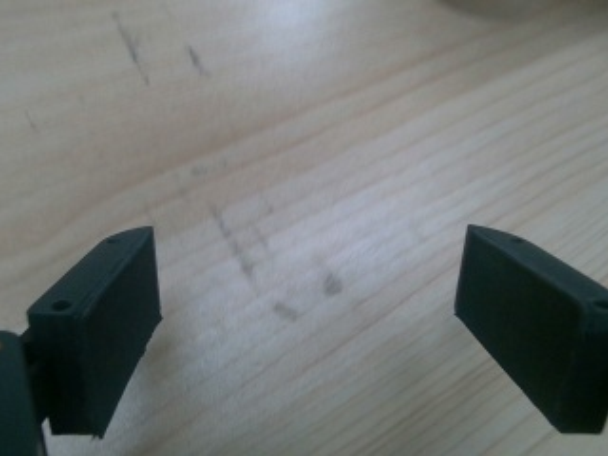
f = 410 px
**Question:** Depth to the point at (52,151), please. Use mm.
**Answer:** The depth is 146 millimetres.

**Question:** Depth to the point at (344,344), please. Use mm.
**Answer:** The depth is 138 millimetres.

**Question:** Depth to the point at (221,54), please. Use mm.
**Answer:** The depth is 177 millimetres.

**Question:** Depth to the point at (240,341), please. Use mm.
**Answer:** The depth is 132 millimetres.

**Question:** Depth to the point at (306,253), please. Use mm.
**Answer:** The depth is 148 millimetres.

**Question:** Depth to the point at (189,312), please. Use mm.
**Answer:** The depth is 133 millimetres.

